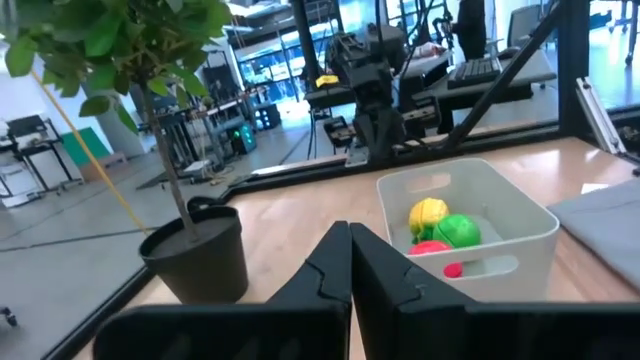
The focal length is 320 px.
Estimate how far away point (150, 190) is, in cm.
435.8
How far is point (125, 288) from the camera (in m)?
0.46
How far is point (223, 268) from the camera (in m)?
0.37
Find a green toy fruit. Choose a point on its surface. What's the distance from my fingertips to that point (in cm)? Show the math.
Where the fingertips would meet: at (352, 239), depth ≈ 11.0 cm
Green toy fruit: at (456, 230), depth ≈ 34.3 cm
Ahead = object depth - fingertip depth = 34.3 - 11.0 = 23.3 cm
Right of the fingertips ≈ 13.2 cm
Down from the fingertips ≈ 3.1 cm
Straight-line distance = sqrt(ahead^2 + right^2 + down^2) = sqrt(23.3^2 + 13.2^2 + 3.1^2) = 27.0 cm
